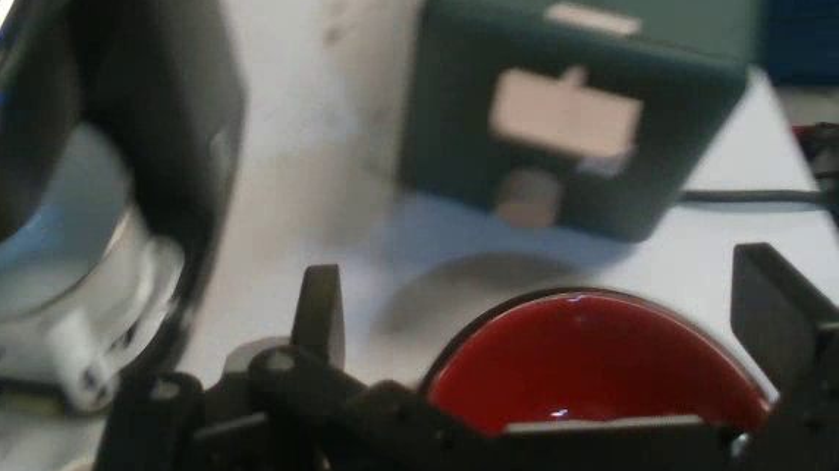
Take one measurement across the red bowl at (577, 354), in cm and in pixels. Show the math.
True size: about 12.4 cm
Edge pixels: (436, 363), (733, 360)
Size in pixels = sqrt((733 - 436)^2 + (363 - 360)^2) = 297 px
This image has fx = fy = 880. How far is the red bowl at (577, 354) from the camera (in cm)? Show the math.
Depth = focal length * true size / size in pixels = 880 * 12.4 / 297 = 36.7 cm
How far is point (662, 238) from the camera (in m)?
0.459
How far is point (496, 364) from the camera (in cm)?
38.9
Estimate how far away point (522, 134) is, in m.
0.328
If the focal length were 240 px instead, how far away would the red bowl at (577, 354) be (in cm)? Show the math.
Depth = focal length * true size / size in pixels = 240 * 12.4 / 297 = 10.0 cm
